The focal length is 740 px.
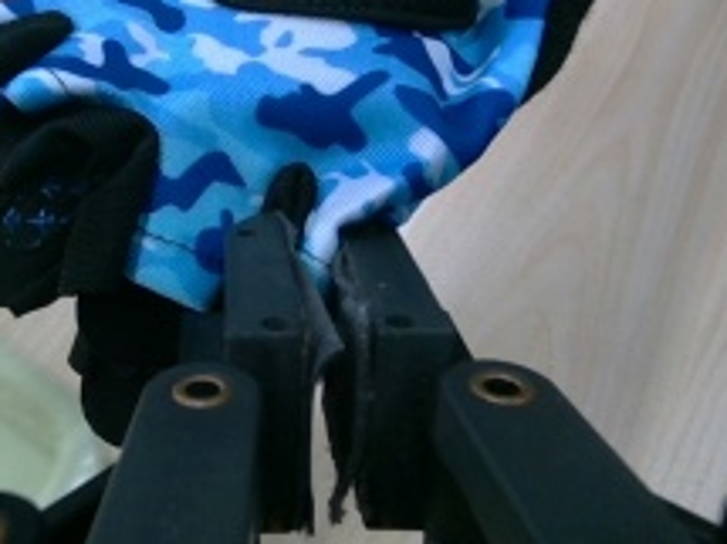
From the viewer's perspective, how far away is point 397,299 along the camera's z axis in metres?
0.08

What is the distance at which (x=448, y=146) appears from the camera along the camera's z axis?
0.09 metres

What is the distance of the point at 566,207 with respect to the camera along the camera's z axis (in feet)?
0.84

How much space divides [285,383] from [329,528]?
0.14 m

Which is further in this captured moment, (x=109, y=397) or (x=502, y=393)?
(x=109, y=397)

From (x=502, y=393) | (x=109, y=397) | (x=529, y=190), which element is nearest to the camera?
(x=502, y=393)

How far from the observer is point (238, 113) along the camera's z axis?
89 millimetres

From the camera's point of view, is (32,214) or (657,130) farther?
(657,130)

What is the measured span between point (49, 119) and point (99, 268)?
20mm

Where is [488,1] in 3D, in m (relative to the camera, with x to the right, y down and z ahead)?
(0.019, -0.041, 0.113)

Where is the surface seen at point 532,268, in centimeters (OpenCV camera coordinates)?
(5.2, -0.2, 24.5)

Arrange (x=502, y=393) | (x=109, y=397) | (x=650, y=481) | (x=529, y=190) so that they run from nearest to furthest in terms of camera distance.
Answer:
1. (x=502, y=393)
2. (x=109, y=397)
3. (x=650, y=481)
4. (x=529, y=190)

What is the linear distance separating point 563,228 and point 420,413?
0.19 metres

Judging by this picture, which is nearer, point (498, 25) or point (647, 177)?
point (498, 25)

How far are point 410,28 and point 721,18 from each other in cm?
23.4

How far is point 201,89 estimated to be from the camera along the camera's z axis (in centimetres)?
8.9

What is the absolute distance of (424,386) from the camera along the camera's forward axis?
0.08m

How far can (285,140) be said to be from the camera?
0.09 metres

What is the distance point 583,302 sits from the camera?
238 mm

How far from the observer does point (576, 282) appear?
0.24 m

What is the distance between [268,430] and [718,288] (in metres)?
0.20

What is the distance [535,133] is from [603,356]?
0.280 ft

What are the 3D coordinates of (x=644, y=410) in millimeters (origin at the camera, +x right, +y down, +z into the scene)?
(76, 38, 221)
